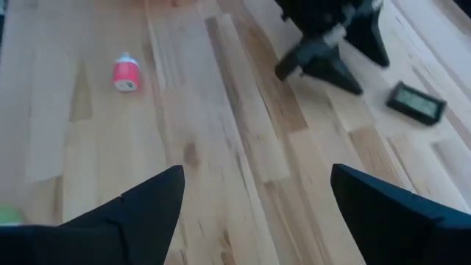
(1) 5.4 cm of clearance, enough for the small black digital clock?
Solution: yes
